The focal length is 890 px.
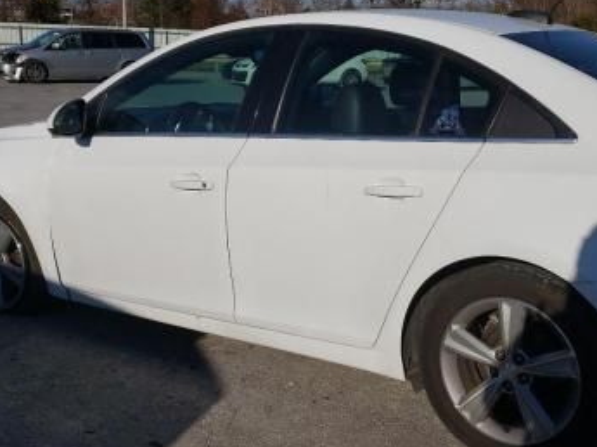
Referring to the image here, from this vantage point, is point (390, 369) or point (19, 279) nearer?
point (390, 369)

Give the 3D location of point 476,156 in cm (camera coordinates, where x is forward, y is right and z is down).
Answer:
(312, 63, -24)

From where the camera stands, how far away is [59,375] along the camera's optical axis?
166 inches

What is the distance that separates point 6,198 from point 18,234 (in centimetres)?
19

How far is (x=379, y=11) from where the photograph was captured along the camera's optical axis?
3.80 m

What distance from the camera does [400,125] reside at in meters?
3.39

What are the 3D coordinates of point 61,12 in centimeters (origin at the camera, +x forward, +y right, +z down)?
(5884, -1492, -1330)

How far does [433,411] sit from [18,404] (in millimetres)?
1767

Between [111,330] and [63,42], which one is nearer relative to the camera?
[111,330]

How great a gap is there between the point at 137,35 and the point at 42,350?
28.6m

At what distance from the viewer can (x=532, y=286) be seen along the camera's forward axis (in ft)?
9.64

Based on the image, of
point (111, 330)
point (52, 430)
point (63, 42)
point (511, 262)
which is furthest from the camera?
point (63, 42)

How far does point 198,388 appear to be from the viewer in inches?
159

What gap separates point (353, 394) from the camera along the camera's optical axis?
155 inches

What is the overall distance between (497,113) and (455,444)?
1.28 m

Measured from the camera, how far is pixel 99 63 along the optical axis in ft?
101

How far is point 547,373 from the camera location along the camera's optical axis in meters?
3.03

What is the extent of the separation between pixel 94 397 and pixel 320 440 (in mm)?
1079

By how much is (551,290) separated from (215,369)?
6.20 feet

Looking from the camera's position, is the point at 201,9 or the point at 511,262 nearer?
the point at 511,262

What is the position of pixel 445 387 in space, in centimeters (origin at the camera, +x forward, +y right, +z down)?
(325, 54, 60)

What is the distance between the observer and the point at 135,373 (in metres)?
4.22

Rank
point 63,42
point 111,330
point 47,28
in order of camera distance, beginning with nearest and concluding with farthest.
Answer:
point 111,330 → point 63,42 → point 47,28
